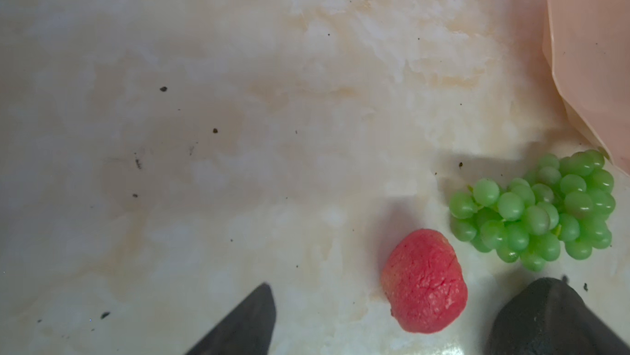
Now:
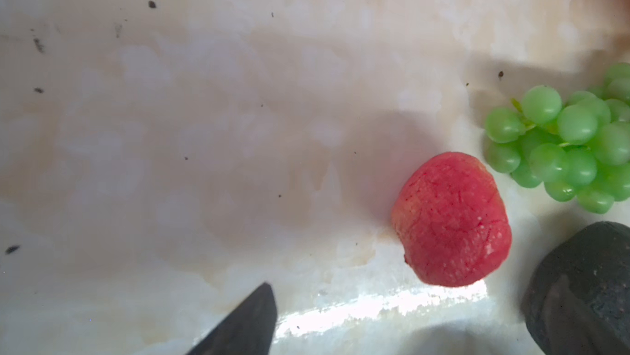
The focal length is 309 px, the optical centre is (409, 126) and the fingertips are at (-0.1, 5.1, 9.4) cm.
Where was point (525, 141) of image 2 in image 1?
[478, 217]
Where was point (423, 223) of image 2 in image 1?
[404, 284]
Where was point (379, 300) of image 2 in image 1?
[370, 349]
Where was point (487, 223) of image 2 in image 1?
[448, 282]
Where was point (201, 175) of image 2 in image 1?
[242, 253]
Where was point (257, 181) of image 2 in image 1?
[282, 255]
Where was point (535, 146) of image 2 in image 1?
[484, 221]
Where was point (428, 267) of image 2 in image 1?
[408, 317]
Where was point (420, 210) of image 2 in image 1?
[402, 274]
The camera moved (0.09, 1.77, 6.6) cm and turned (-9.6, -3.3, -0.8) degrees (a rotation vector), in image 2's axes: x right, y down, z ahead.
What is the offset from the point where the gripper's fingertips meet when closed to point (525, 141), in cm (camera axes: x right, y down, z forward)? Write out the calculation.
In image 1: (478, 217)
Lens distortion: small
Corrected for the turn = (478, 217) rotated by (9.6, 3.3, 0.8) degrees = (493, 165)
Parallax in x = 493 − 525 = -32 px
Pixels from centre = 493 − 409 = 84 px
Depth = (focal length × move right − pixels from centre × move ahead) ÷ parallax = (309 × 0.09 − 84 × 6.6) ÷ (-32) = (27.81 − 554.4) ÷ (-32) = -526.59 ÷ (-32) = 16.5 cm
Right of the camera = (x − centre x) × depth ÷ focal length = (525 − 409) × 16.5 ÷ 309 = 6.2 cm
Down from the camera = (y − centre y) × depth ÷ focal length = (141 − 126) × 16.5 ÷ 309 = 0.8 cm
From the fingertips = (right, down, depth) − fingertips = (6.2, 0.8, 16.5) − (-0.1, 5.1, 9.4) = (6.3, -4.3, 7.1) cm
Between the fingers? no
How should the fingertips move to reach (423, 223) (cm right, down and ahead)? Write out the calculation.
In image 1: (404, 284)
Lens distortion: small
Corrected for the turn = (404, 284) rotated by (9.6, 3.3, 0.8) degrees = (420, 223)
Parallax in x = 420 − 423 = -3 px, too small to triangulate
Estimated depth ≈ 12.9 cm
Right of the camera ≈ 0.6 cm
Down from the camera ≈ 3.8 cm
From the fingertips = (right, down, depth) − fingertips = (0.6, 3.8, 12.9) − (-0.1, 5.1, 9.4) = (0.7, -1.3, 3.5) cm
Between the fingers? no
